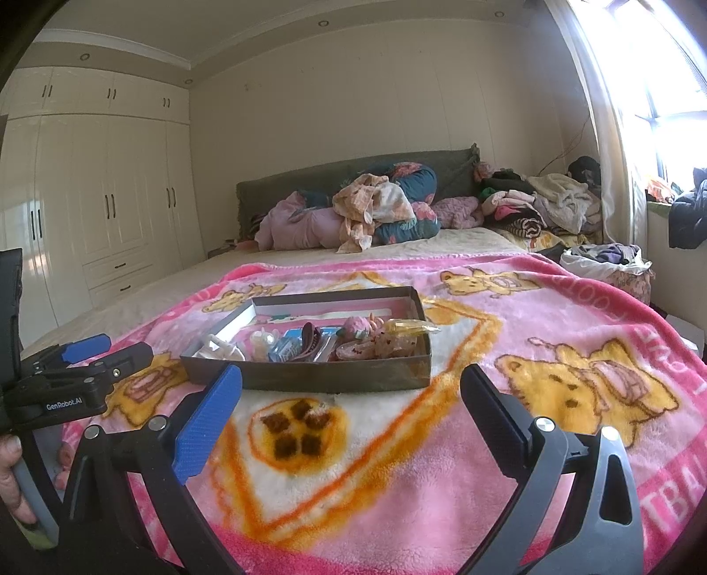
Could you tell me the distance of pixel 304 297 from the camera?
0.486 meters

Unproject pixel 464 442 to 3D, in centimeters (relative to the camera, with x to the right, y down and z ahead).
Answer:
(8.6, 11.5, 17.0)

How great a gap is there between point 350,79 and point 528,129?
1674 millimetres

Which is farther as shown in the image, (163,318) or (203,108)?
(203,108)

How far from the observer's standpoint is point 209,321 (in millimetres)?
503

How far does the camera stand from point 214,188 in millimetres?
2558

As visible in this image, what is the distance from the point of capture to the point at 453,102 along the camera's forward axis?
1.819 metres

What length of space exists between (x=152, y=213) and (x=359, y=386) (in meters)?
2.823

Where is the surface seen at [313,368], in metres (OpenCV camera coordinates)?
(-0.037, 0.077, 0.259)

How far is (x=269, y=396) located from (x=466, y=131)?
7.985ft

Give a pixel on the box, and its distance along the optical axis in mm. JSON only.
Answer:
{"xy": [336, 376], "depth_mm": 259}

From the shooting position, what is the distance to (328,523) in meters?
0.129

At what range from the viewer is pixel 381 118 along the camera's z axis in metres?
2.023

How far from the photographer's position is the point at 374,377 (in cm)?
25.4

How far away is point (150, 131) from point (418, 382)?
10.517ft

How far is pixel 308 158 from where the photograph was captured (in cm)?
226.7

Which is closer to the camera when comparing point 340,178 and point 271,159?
point 340,178

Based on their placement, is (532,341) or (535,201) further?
(535,201)
